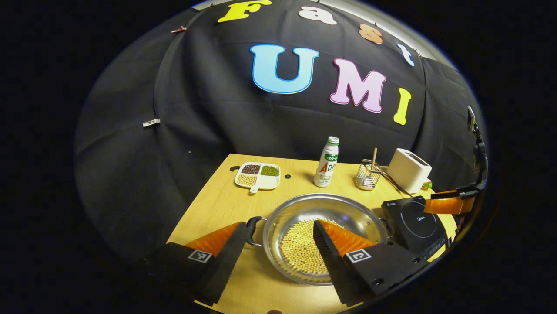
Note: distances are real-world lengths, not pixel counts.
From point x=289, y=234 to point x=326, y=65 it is 80 cm.
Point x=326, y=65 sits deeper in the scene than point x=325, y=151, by 7 cm.
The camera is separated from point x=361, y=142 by 71 cm.
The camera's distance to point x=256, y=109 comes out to 61 cm.
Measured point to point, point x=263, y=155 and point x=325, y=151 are 36 cm apart.
